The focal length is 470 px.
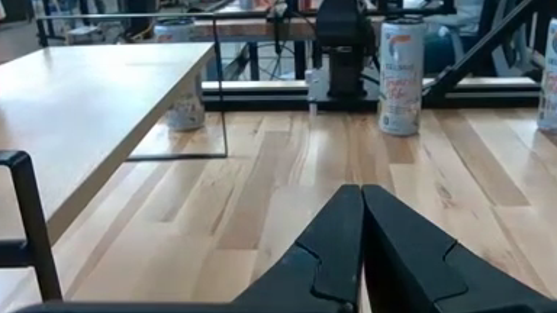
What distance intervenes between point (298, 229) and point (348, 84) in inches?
14.31

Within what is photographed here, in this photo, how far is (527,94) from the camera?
725 mm

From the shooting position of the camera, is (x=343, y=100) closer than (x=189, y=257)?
No

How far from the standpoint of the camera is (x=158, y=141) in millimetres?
676

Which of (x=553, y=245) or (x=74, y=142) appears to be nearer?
(x=74, y=142)

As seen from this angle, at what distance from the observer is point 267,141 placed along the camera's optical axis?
25.81 inches

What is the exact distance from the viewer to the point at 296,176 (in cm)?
55.1

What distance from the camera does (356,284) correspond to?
0.063 meters

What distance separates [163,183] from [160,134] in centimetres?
16.1

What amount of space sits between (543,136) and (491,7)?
1.365 meters

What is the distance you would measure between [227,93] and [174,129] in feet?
0.490

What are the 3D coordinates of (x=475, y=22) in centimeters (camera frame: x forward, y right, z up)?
(179.7, 79.0, 53.9)

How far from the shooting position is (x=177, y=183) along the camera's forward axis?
1.819 ft

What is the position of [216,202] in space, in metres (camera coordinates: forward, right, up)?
(0.509, -0.064, -0.047)

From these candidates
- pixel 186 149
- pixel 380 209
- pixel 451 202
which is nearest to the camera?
pixel 380 209

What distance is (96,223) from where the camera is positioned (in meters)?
0.482

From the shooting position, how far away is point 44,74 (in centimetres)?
43.0

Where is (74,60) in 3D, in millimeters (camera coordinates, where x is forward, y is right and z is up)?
(485, -204, 98)

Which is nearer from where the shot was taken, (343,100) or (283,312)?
(283,312)

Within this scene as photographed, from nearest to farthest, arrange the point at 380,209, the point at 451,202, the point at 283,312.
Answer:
the point at 283,312 < the point at 380,209 < the point at 451,202

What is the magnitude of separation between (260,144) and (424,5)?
5.133 ft

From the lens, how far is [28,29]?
5.777 m
